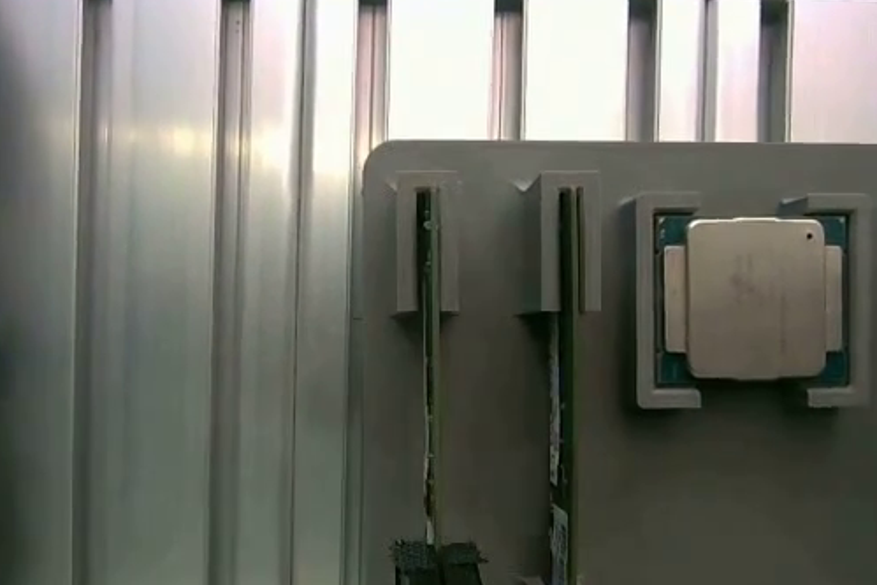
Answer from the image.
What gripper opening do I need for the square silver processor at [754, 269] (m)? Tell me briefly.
The square silver processor at [754, 269] is approximately 0.037 metres in width.
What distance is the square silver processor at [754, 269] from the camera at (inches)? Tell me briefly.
The camera is separated from the square silver processor at [754, 269] by 7.2 inches.
